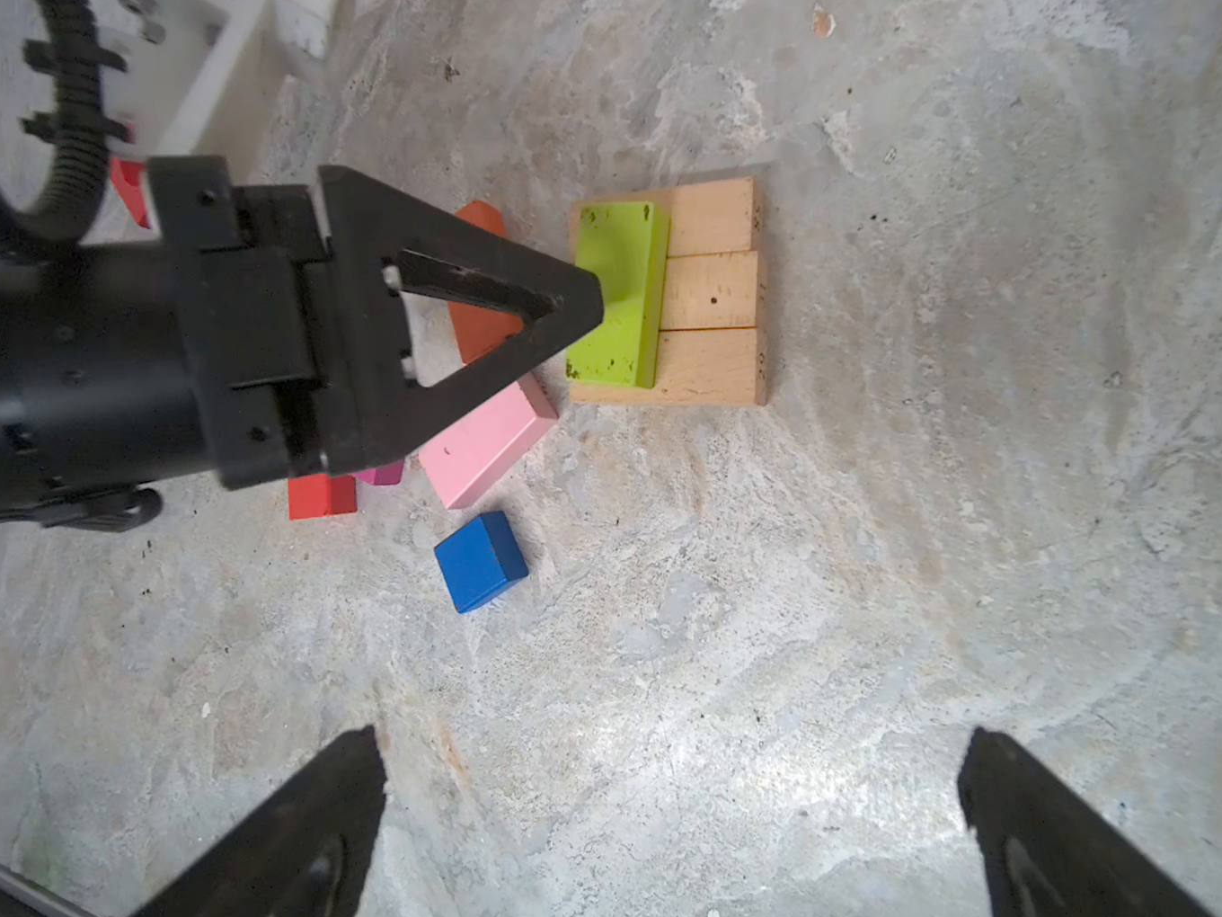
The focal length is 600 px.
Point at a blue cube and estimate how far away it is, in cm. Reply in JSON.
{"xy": [480, 557], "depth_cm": 24.9}
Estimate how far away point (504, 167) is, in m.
0.272
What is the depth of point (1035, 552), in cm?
18.3
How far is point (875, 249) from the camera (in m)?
0.206
